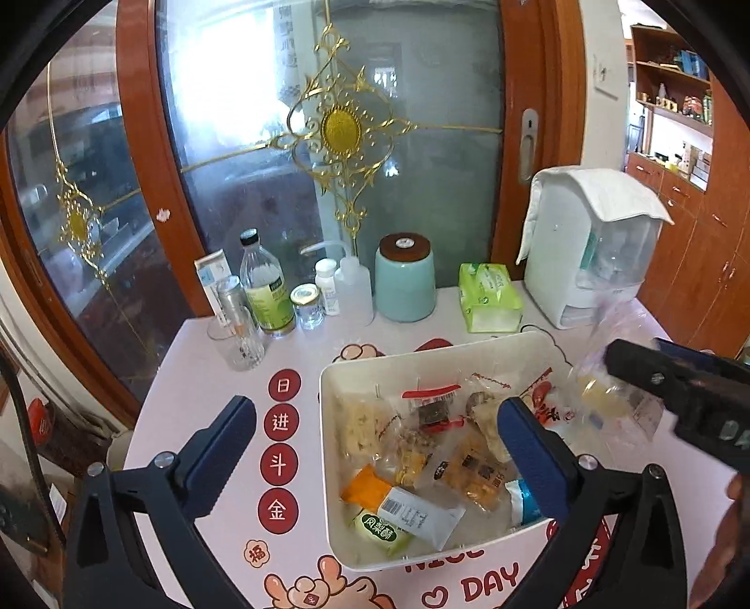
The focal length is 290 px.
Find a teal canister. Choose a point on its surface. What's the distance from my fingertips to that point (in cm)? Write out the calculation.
Where the fingertips would meet: pixel (372, 392), depth: about 13.1 cm
Teal canister: pixel (404, 265), depth: about 45.3 cm
Forward = object depth - fingertip depth = 45.3 - 13.1 = 32.2 cm
Right of the fingertips: about 5.1 cm
Down from the fingertips: about -11.8 cm
Distance = sqrt(forward^2 + right^2 + down^2) = sqrt(32.2^2 + 5.1^2 + (-11.8)^2) = 34.7 cm
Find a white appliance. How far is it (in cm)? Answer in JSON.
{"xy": [592, 227], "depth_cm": 32.5}
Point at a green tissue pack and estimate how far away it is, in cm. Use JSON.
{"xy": [491, 301], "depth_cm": 45.7}
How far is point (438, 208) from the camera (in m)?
0.53
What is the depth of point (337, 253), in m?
0.56
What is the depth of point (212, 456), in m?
0.07
